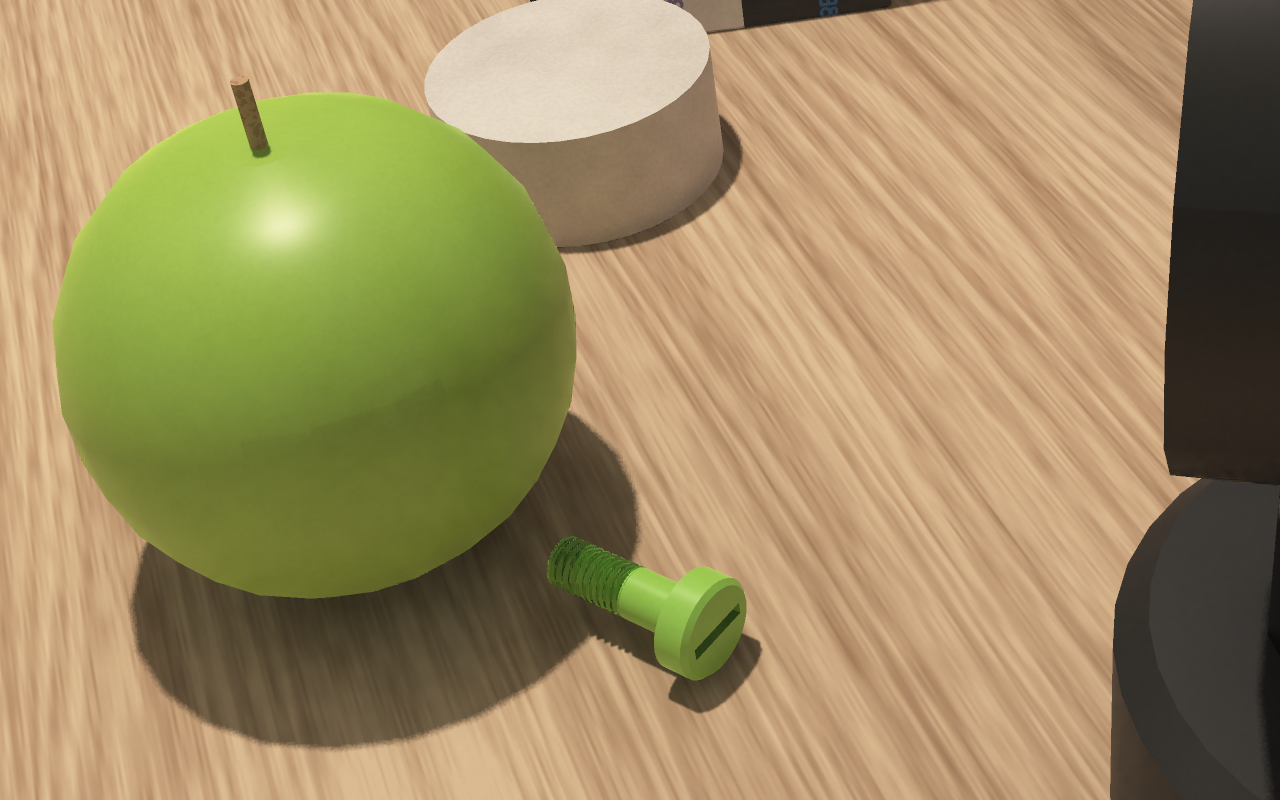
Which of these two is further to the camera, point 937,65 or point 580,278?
point 937,65

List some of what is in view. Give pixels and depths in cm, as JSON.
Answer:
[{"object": "cap", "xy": [588, 110], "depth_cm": 35.5}]

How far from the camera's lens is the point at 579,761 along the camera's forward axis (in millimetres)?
269

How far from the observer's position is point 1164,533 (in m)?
0.239

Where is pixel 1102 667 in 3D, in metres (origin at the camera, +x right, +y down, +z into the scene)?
(0.063, 0.036, 0.269)

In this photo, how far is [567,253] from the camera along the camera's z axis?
1.188 feet

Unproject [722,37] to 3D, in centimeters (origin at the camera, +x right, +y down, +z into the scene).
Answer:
(1.7, -7.6, 41.5)

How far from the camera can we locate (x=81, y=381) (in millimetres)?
268

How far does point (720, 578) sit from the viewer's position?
0.272 metres

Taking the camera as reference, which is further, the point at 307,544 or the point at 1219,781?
the point at 307,544

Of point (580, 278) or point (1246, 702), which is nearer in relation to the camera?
point (1246, 702)

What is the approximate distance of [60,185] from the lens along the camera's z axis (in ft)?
1.331

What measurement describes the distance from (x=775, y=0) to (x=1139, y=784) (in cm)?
22.7

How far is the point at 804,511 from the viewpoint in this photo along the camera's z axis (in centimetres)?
30.1

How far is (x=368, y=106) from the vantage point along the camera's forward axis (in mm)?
281

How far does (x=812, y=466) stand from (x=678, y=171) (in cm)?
7.7

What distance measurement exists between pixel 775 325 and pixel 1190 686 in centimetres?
13.1

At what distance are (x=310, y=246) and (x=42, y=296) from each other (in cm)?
13.7
